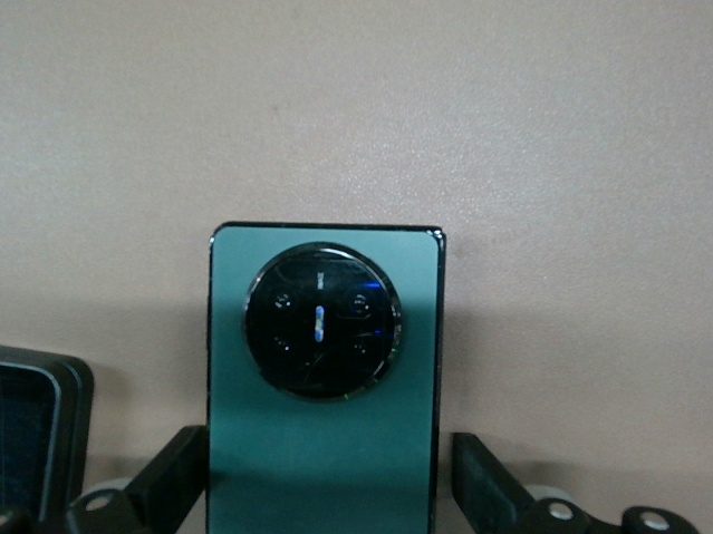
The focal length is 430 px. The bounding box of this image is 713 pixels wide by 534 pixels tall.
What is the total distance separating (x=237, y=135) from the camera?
0.139 meters

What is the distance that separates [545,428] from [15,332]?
0.179 meters

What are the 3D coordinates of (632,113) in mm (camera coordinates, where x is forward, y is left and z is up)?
(131, -85, 47)

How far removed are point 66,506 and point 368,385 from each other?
110 mm

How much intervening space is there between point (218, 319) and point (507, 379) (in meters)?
0.091

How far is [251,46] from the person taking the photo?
0.453 feet

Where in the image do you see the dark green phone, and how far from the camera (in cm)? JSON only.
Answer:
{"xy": [323, 390], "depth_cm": 12.3}

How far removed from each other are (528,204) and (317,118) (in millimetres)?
71

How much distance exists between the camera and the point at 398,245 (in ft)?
0.408

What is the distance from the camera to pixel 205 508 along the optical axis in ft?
0.429

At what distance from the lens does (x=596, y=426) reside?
134 millimetres

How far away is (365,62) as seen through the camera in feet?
0.446

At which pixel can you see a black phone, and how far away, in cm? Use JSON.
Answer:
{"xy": [34, 429], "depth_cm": 13.3}

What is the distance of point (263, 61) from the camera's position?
138 mm

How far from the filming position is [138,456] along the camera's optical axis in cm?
14.5

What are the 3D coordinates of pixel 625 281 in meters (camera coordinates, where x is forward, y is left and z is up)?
(0.133, -0.084, -0.005)
